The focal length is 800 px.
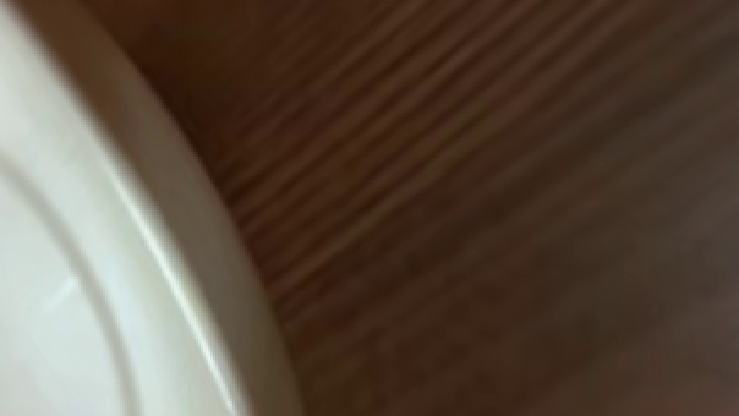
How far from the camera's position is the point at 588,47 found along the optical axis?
0.119 m

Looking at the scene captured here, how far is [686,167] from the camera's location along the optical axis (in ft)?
0.397

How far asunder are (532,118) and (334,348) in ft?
0.160

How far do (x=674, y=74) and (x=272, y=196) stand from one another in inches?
2.50

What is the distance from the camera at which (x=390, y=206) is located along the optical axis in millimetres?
127

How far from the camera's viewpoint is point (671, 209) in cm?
12.2

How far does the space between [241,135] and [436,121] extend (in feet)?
0.102

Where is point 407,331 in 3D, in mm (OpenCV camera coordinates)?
(6, 20, 130)

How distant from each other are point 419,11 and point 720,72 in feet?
0.147

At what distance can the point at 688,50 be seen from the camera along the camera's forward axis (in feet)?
0.387

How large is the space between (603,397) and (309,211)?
56 mm

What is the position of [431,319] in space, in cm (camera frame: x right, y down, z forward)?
(1.0, 1.8, 12.9)

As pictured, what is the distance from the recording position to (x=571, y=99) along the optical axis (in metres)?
0.121

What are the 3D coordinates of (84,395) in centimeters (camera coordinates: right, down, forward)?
(-5.1, 3.3, 13.8)

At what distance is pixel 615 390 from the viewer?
128 mm

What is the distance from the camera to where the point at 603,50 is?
0.391 ft

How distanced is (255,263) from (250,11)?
4.0 cm

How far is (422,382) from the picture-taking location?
0.430 ft
